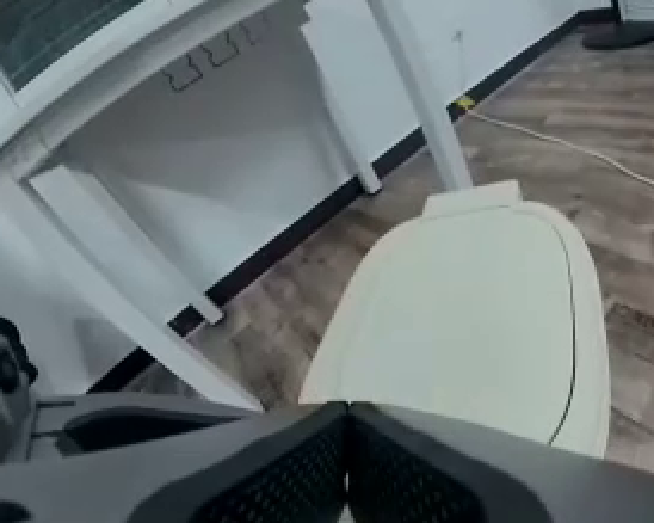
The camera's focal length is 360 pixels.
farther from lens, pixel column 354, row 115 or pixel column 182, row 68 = pixel column 354, row 115
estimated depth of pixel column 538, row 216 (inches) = 11
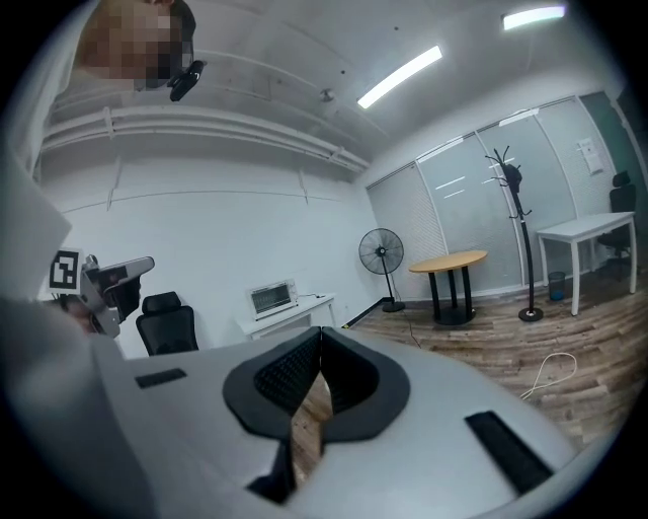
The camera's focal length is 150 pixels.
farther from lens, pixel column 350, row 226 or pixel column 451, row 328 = pixel column 350, row 226
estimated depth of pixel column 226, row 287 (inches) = 54
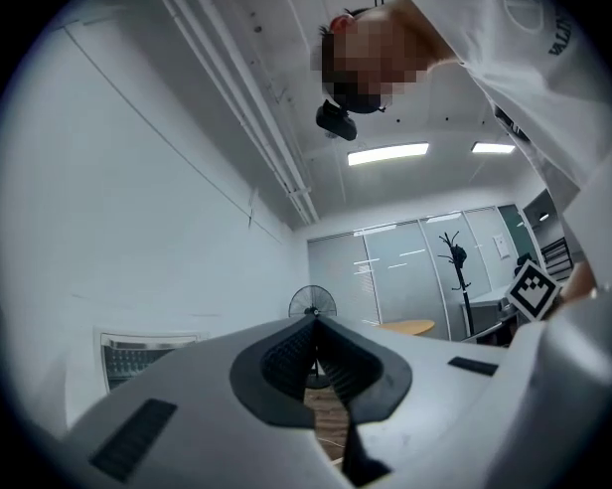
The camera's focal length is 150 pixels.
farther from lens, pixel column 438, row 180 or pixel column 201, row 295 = pixel column 438, row 180
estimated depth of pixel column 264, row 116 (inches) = 45
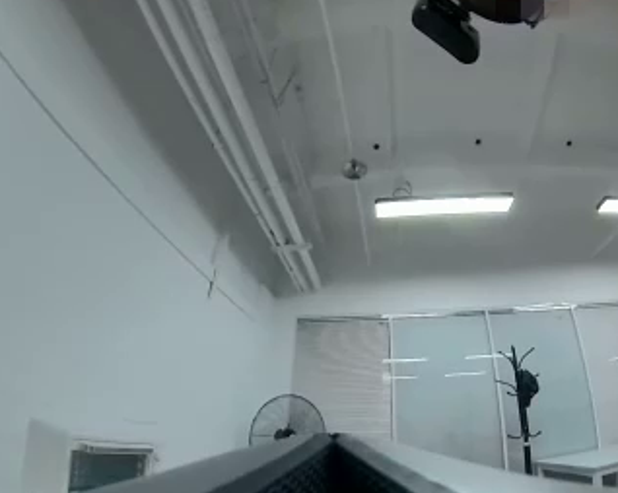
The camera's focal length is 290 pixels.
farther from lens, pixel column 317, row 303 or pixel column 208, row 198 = pixel column 317, row 303
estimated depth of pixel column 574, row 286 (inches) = 106
